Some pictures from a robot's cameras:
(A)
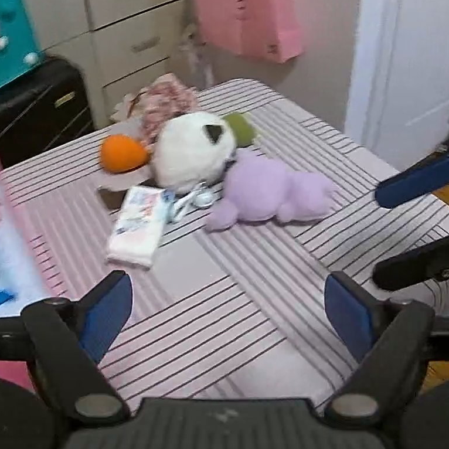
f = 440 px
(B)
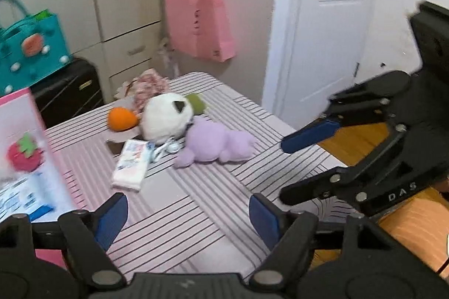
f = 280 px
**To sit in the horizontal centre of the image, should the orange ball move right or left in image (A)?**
Right

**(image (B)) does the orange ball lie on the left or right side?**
Left

